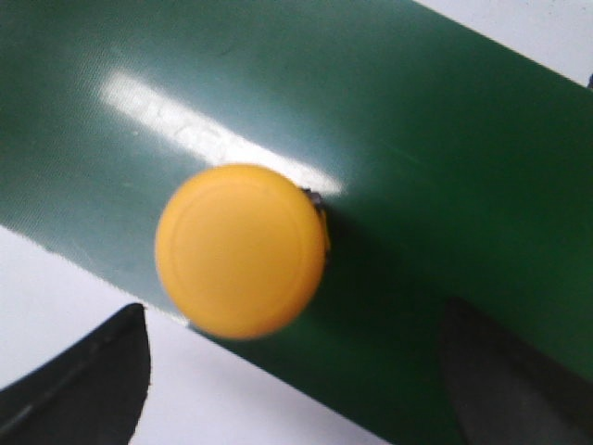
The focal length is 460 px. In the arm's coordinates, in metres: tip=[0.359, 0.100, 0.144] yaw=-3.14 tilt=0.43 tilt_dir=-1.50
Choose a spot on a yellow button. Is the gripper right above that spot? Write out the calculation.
Yellow button: at (242, 232)
Going straight down, the gripper lands at: (308, 306)
Offset right in the picture: about -0.012 m
Offset up in the picture: about 0.027 m
Picture right, in the arm's axes = (cos(yaw), sin(yaw)) = (cos(-3.14), sin(-3.14)) = (-1.000, -0.002)
Picture up, in the arm's axes = (-sin(yaw), cos(yaw)) = (0.002, -1.000)
Move = offset right * picture right + offset up * picture up = -0.012 * (-1.000, -0.002) + 0.027 * (0.002, -1.000) = (0.012, -0.027) m
Target = tip + move = (0.359, 0.100) + (0.012, -0.027) = (0.371, 0.073) m
Distance to move = sqrt(0.012^2 + (-0.027)^2) = 0.030 m
Lined up (within 0.02 m)? 0.030 >= 0.02, so no
